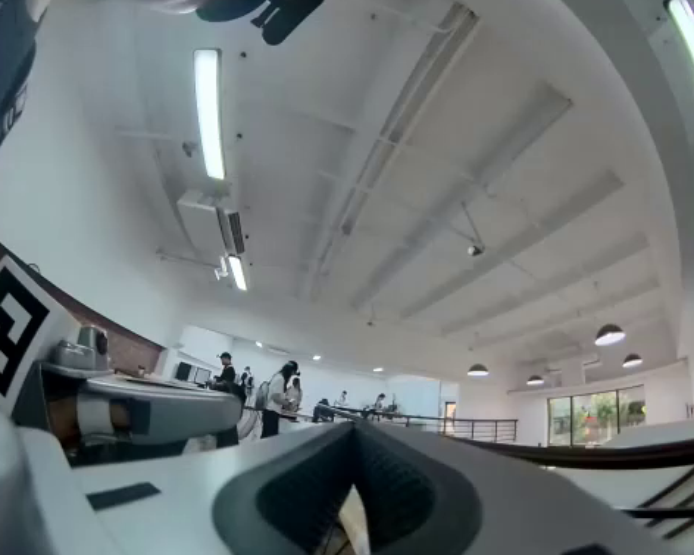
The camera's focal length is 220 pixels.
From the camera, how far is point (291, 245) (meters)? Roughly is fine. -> 3.9m
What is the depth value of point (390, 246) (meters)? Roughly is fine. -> 3.8m
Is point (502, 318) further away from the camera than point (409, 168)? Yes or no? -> yes
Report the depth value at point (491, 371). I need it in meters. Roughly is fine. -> 6.3m
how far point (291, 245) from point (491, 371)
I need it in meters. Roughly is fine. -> 7.5m
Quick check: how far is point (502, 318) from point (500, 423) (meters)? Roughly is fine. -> 4.3m
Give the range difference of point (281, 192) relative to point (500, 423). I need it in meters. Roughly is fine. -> -2.7m
